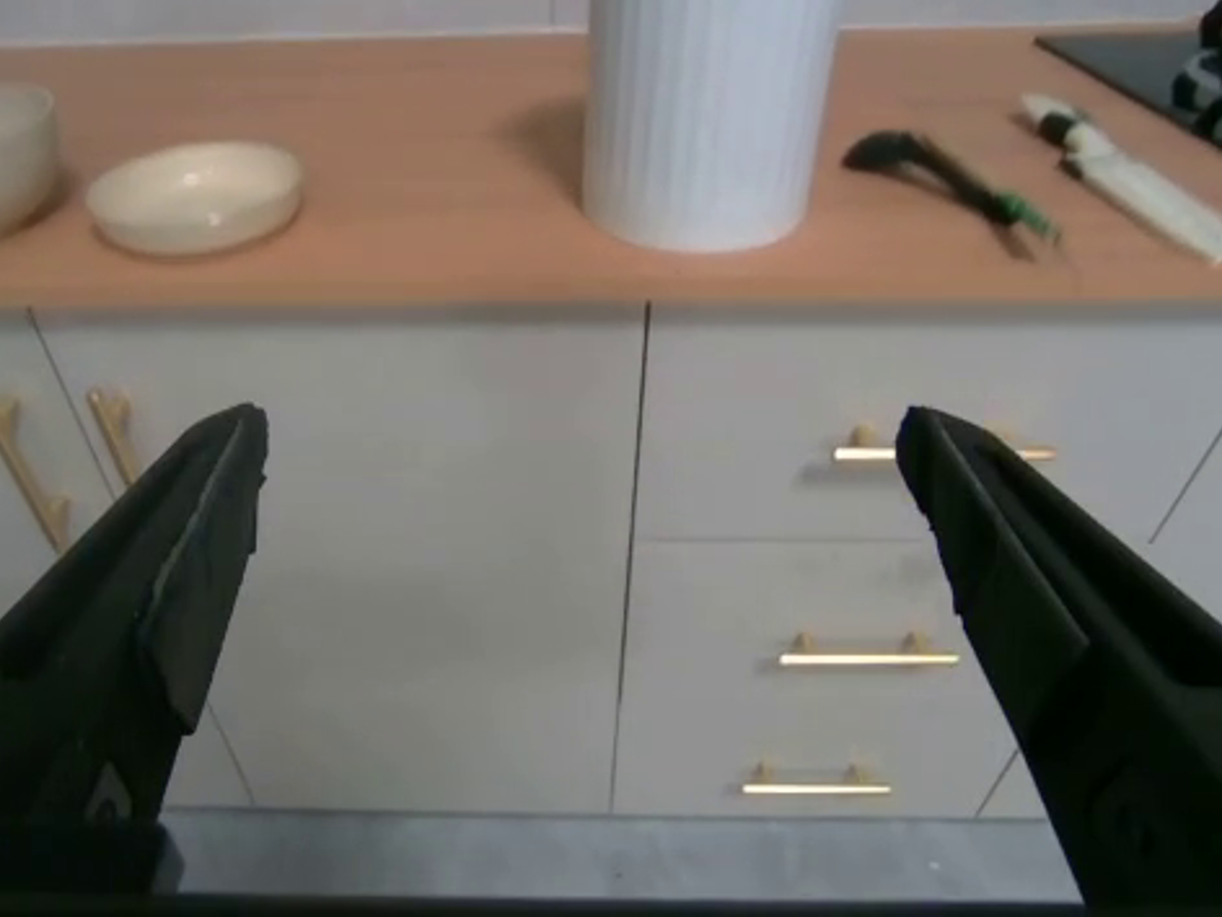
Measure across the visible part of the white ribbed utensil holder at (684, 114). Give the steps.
True size: about 12.8 cm
Edge pixels: (589, 110), (819, 120)
Size in the image = sqrt((819 - 589)^2 + (120 - 110)^2) = 230 px
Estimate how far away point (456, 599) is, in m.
0.701
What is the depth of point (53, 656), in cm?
8.1
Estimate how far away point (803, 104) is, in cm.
45.7
